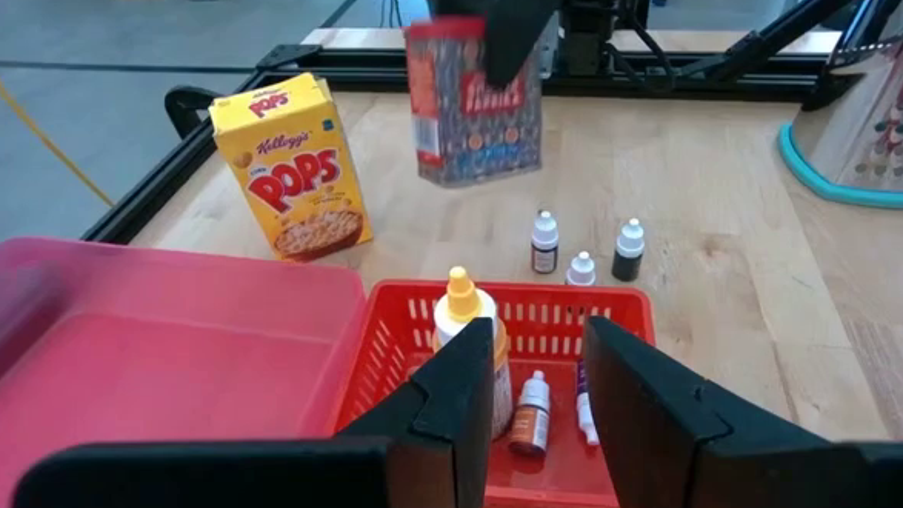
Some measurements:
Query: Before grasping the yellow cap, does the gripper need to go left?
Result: Yes
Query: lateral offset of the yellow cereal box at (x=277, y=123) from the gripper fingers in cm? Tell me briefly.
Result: Close to 13.8 centimetres to the left.
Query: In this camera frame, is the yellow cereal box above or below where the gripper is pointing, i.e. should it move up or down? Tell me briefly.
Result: Up from the camera's view.
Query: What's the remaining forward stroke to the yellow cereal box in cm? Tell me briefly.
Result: About 21.0 centimetres.
